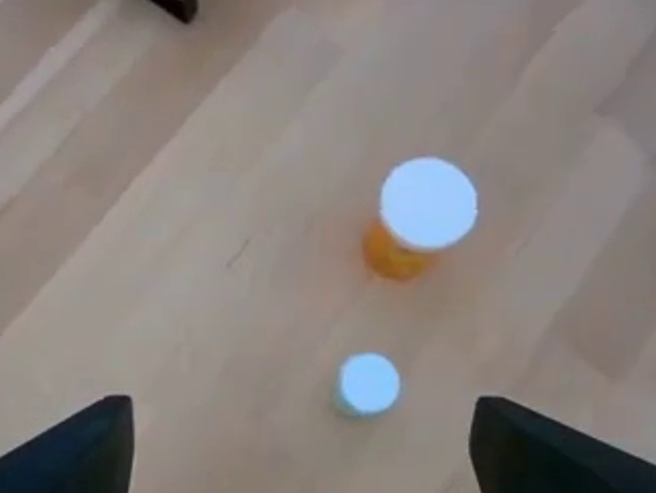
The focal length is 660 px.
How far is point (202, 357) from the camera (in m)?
0.360
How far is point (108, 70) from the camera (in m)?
0.395
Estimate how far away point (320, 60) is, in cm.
39.5
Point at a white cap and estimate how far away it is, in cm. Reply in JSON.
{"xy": [426, 196], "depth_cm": 30.8}
